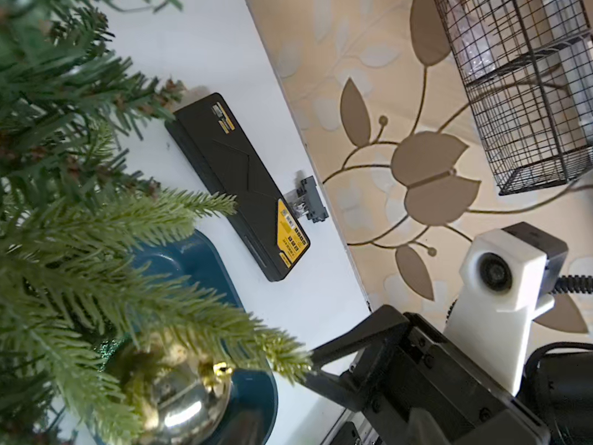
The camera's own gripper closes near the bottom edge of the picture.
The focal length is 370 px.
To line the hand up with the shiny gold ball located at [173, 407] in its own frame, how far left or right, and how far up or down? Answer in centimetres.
6.7 centimetres left; 4.5 centimetres down.
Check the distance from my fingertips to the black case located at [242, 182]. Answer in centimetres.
43.9 centimetres.
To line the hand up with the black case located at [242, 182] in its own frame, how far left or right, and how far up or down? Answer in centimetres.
12.7 centimetres left; 9.7 centimetres down.
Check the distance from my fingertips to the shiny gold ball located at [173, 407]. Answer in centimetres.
9.1 centimetres.
